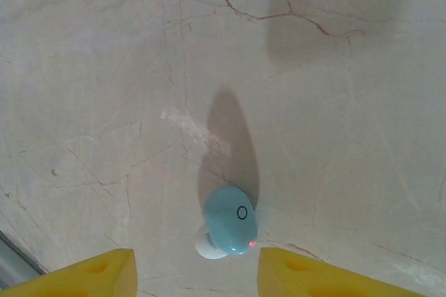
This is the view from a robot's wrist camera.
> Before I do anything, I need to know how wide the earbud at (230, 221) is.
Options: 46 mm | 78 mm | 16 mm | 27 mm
16 mm
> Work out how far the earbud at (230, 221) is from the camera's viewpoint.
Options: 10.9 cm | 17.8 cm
10.9 cm
